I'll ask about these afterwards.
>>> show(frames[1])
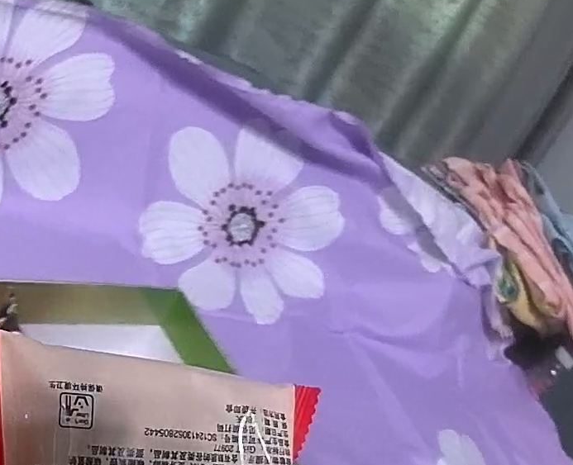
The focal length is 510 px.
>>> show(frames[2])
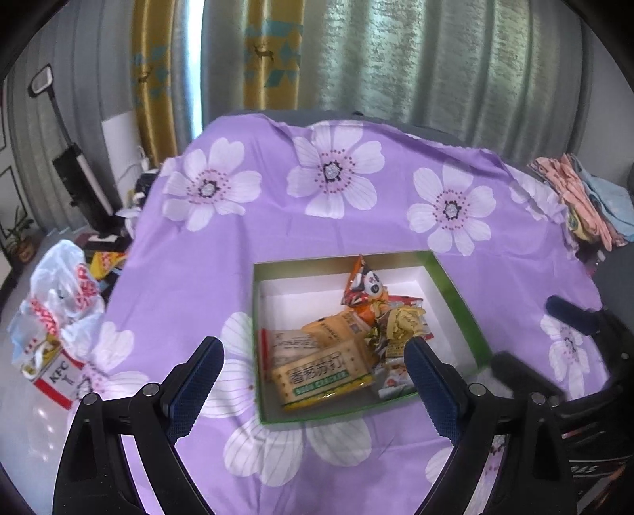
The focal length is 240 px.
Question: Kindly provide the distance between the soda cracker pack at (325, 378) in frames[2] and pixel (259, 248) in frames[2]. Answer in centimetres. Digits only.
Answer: 26.8

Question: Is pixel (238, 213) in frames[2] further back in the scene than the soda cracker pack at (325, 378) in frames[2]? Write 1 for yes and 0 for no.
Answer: 1

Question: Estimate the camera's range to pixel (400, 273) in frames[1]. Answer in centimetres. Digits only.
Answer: 64.6

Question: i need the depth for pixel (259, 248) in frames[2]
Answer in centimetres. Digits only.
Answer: 42.8

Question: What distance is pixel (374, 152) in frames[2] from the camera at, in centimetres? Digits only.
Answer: 48.2

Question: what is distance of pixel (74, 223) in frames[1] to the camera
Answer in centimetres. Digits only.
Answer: 47.7

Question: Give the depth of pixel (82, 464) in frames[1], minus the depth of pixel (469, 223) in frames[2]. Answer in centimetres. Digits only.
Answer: -41.0

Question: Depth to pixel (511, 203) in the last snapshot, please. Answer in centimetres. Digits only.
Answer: 45.1

